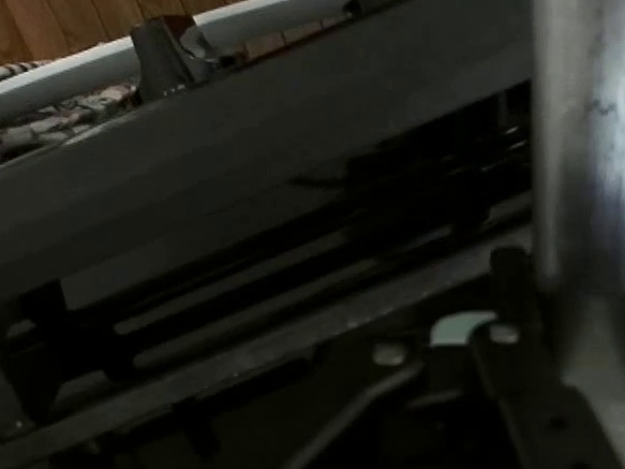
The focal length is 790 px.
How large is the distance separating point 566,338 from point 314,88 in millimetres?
112

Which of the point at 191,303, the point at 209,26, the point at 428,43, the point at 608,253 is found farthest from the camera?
the point at 209,26

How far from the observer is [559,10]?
0.420 feet

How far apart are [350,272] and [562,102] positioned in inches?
5.73

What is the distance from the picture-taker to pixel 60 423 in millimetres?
259

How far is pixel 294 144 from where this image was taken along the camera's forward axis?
23.3 cm

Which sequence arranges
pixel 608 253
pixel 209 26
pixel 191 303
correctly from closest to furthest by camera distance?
pixel 608 253 < pixel 191 303 < pixel 209 26

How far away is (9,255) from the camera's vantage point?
24.8 centimetres

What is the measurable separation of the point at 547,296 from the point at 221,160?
4.53 inches

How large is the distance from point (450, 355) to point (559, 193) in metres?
0.039

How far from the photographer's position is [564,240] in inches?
5.75

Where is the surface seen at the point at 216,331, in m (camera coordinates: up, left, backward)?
(-0.033, 0.032, -0.282)

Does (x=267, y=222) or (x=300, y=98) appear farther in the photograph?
(x=267, y=222)

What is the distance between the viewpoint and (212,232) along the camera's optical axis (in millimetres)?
273

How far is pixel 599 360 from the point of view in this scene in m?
0.153

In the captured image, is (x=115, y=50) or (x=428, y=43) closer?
(x=428, y=43)

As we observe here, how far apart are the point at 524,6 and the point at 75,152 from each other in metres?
0.138

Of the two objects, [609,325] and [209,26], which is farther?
[209,26]

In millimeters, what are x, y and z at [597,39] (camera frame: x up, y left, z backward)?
(33, -48, -126)

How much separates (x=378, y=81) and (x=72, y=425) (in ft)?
0.462

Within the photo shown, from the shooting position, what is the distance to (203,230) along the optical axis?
0.272 m

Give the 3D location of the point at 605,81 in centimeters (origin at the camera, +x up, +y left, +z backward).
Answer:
(2.6, -5.0, -12.9)

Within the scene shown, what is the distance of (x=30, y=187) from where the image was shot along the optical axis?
0.247 metres
